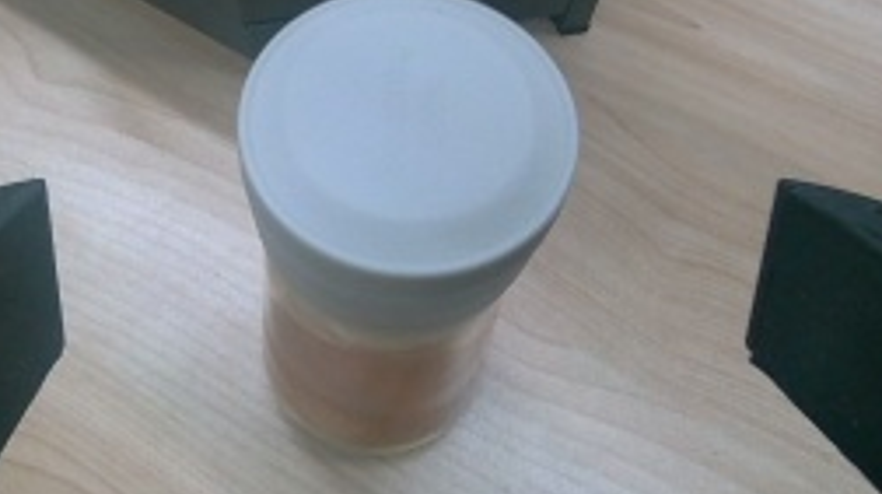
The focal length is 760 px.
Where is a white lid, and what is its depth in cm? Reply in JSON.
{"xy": [407, 113], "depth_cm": 11.9}
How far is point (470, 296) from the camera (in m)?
0.117
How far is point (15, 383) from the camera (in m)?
0.083
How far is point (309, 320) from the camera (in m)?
0.139
